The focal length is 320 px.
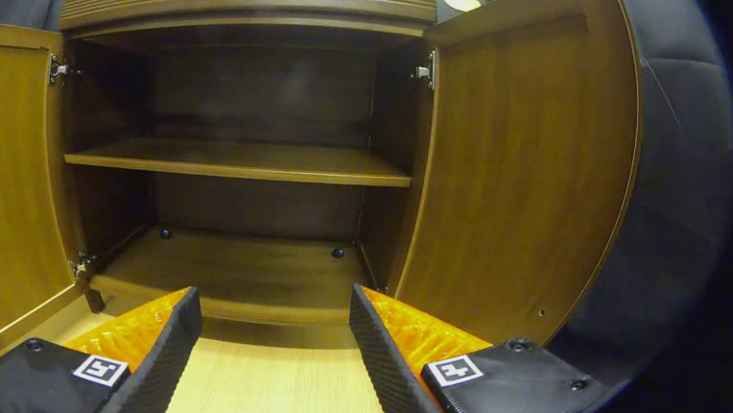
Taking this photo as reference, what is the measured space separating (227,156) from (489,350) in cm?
43.4

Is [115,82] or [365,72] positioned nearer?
[115,82]

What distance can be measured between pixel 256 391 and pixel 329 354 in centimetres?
16.5

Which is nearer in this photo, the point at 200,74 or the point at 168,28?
the point at 168,28

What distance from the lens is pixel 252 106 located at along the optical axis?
1.986 ft

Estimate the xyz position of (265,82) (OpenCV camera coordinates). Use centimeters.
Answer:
(-21.2, -30.8, 59.3)

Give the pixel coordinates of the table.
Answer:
[275,407]

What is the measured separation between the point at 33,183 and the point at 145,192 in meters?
0.381

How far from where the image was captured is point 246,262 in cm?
61.4

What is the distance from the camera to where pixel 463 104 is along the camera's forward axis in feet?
0.947

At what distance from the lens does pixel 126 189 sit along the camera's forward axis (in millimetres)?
510

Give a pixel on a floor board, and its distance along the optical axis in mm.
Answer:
(238, 271), 576 mm

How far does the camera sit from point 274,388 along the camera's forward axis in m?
0.425

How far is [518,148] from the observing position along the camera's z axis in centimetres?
21.9

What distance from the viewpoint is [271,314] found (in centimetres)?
48.2

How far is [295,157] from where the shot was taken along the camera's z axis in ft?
1.523

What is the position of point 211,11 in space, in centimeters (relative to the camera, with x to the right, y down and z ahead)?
(-17.1, -26.6, 26.2)

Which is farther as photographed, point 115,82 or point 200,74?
point 200,74

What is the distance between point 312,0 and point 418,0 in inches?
5.55
